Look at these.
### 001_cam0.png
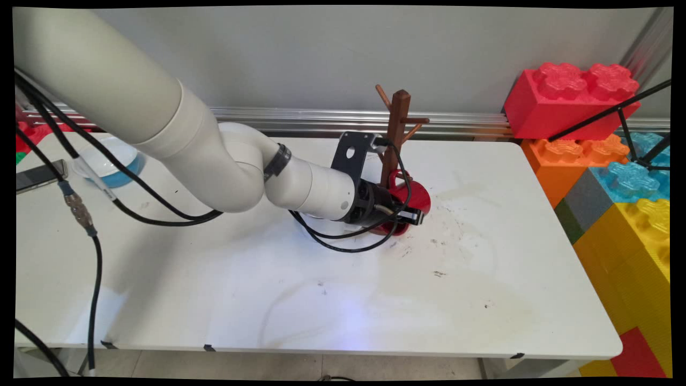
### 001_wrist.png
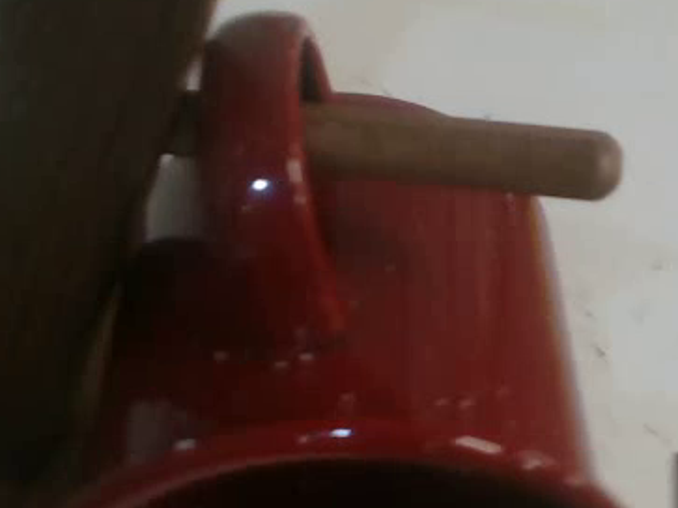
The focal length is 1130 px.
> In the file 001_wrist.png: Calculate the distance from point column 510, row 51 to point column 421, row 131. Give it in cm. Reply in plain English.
Measured point to point, point column 510, row 51 and point column 421, row 131 are 27 cm apart.
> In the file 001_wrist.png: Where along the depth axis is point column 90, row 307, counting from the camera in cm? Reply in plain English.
From where the picture was taken, point column 90, row 307 is about 19 cm away.
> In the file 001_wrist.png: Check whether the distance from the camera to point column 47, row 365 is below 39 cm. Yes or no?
Yes.
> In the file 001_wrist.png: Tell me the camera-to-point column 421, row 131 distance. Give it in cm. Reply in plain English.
The camera is separated from point column 421, row 131 by 15 cm.
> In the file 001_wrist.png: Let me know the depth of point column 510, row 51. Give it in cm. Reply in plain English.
Point column 510, row 51 is at a depth of 41 cm.
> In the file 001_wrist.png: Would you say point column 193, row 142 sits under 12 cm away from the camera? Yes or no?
No.
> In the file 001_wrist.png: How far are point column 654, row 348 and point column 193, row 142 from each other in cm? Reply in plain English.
The real-world distance between point column 654, row 348 and point column 193, row 142 is approximately 25 cm.
